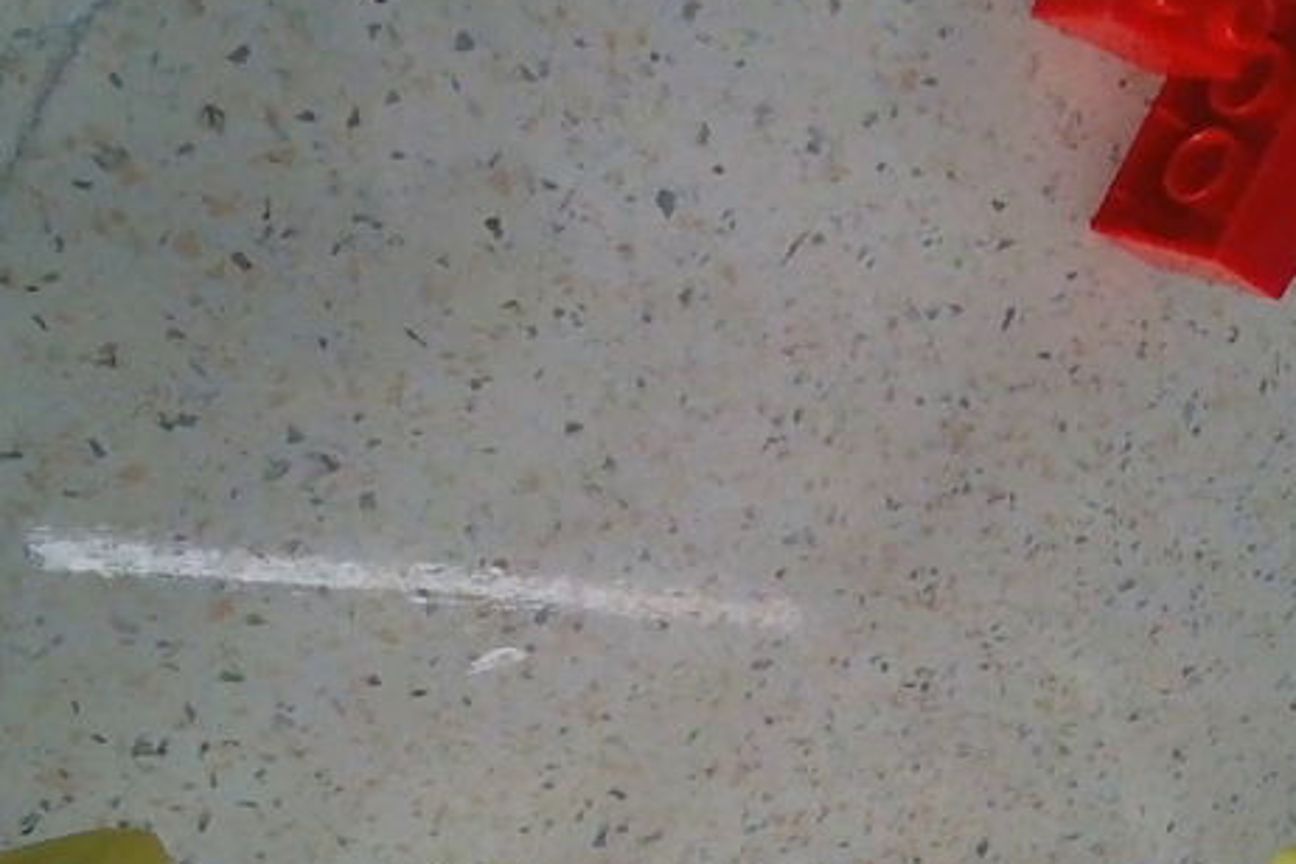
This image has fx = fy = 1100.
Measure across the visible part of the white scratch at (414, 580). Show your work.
Actual size ≈ 13.2 cm
Endpoints: (28, 547), (800, 614)
Size in pixels = sqrt((800 - 28)^2 + (614 - 547)^2) = 775 px
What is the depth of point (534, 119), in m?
0.16
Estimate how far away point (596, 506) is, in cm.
19.1
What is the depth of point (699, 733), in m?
0.22
